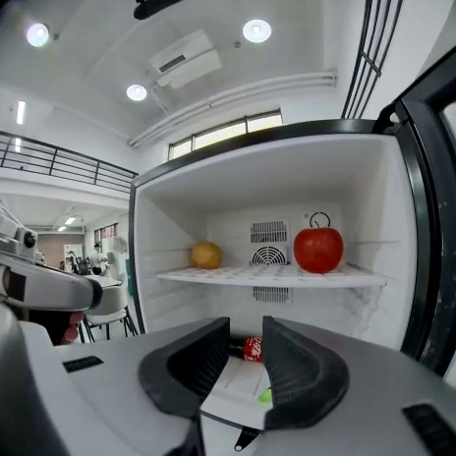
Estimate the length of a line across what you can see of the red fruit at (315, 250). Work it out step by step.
Actual size ~ 7.3 cm
Edges: (294, 250), (342, 250)
Size in the image = 342 - 294 = 48 px
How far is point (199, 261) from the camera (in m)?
0.30
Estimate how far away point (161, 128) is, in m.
3.32
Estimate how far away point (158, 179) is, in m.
0.20
